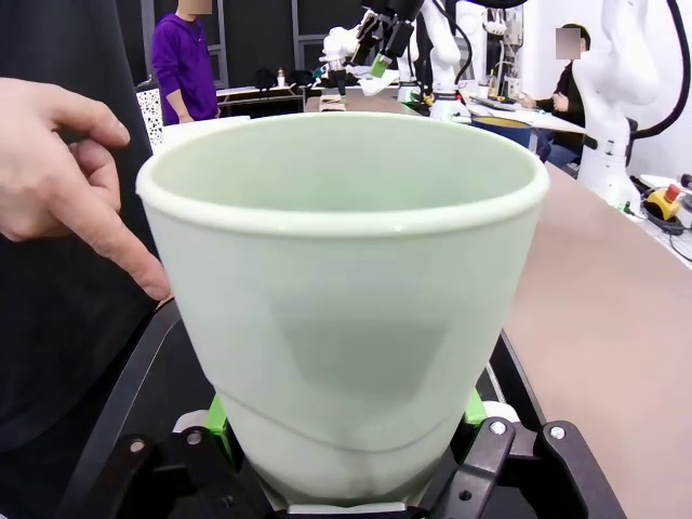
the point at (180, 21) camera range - 173.5 centimetres.
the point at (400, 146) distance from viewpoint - 11.7 centimetres.
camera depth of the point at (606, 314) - 28.2 centimetres.
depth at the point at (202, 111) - 196.3 centimetres.
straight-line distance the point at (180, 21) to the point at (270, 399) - 234.3 centimetres.
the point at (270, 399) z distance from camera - 7.0 centimetres.
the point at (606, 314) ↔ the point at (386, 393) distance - 30.5 centimetres.
